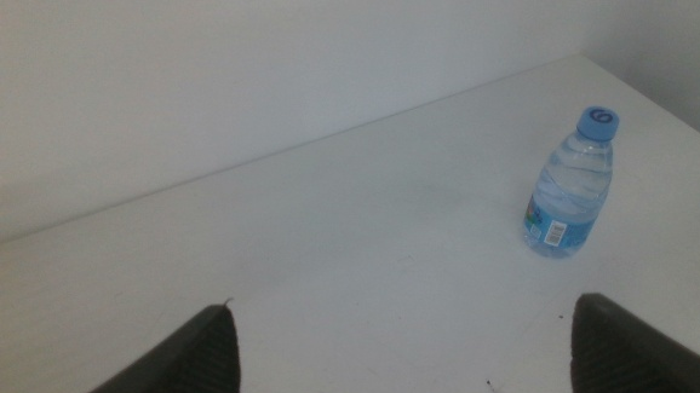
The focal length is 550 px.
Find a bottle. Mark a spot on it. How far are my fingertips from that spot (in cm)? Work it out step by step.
Where the fingertips would meet: pixel (411, 332), depth ≈ 11.9 cm
Bottle: pixel (574, 180), depth ≈ 48.7 cm
Ahead = object depth - fingertip depth = 48.7 - 11.9 = 36.8 cm
Right of the fingertips ≈ 15.6 cm
Down from the fingertips ≈ -4.7 cm
Distance = √(ahead² + right² + down²) = √(36.8² + 15.6² + (-4.7)²) = 40.2 cm
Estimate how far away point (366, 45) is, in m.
0.62
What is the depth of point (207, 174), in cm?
62.9
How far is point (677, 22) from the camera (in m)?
0.86
